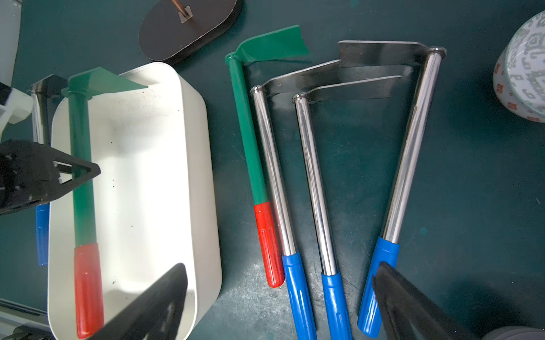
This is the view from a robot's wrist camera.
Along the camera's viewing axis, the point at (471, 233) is 238 mm out.
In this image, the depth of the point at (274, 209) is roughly 283 mm.
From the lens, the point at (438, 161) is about 255 mm away.
